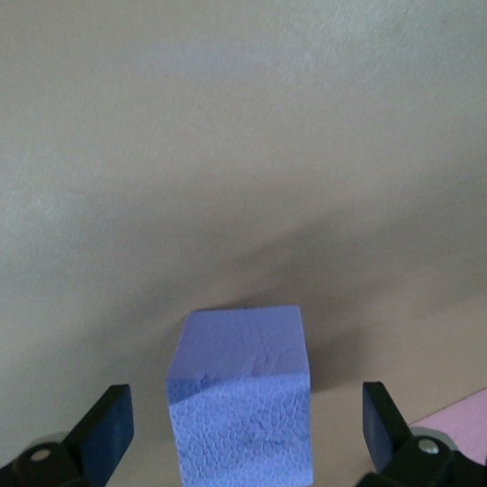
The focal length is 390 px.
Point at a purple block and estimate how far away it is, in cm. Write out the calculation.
Pixel: (238, 374)
Edge pixels: (169, 399), (309, 396)
Span in pixels = sqrt((309 - 169)**2 + (399 - 396)**2) = 140 px
Real span ~ 5.1 cm
Depth = focal length * real span / span in pixels = 390 * 5.1 / 140 = 14.2 cm
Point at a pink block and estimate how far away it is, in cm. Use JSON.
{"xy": [478, 421], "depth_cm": 21.9}
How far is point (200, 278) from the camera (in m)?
0.20
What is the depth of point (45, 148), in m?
0.18
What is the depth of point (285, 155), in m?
0.18
